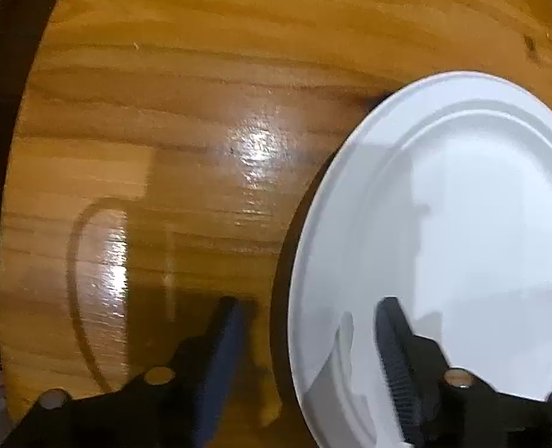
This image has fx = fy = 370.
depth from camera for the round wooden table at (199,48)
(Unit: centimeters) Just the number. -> 14.6
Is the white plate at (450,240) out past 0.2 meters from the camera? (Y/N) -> N
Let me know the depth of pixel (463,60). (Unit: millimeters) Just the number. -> 177
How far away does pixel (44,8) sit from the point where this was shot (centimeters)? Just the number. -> 71.8
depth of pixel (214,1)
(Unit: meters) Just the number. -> 0.148
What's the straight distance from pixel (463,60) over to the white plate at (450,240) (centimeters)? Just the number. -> 10.9
